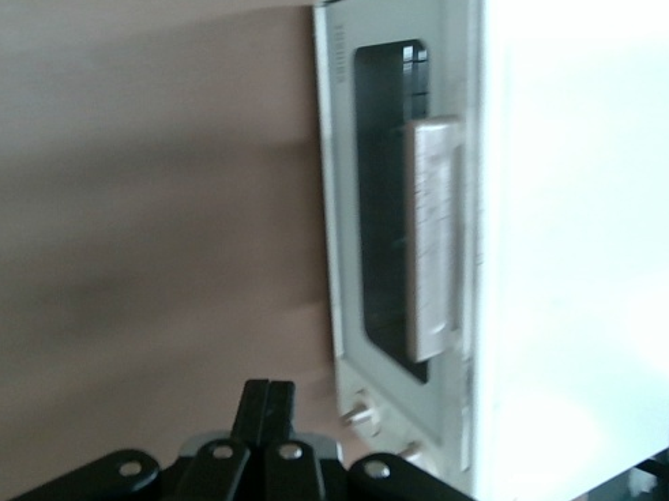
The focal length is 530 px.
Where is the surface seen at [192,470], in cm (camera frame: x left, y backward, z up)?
(2.7, -10.2, -4.2)

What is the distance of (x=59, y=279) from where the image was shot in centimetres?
37.2

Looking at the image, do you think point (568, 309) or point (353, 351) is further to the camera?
point (353, 351)

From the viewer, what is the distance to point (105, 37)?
34.4 centimetres

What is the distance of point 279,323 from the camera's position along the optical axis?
47.0cm

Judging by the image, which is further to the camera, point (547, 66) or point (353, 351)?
point (353, 351)

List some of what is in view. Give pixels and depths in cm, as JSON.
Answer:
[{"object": "knobs", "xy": [356, 415], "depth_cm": 42.7}, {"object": "silver bar handle", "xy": [432, 237], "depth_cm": 28.0}]

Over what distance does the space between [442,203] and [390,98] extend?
0.287ft

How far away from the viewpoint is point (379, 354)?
408 millimetres

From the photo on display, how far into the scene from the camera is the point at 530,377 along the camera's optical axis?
324 mm

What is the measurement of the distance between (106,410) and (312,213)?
0.232 meters

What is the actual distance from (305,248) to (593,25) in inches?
10.83

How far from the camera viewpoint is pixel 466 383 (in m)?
0.312

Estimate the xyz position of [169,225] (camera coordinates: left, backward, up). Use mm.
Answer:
(128, -400, 20)

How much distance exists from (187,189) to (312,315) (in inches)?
6.49

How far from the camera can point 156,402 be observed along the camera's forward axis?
0.433 metres

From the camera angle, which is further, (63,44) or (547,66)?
(63,44)

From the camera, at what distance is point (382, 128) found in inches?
13.38
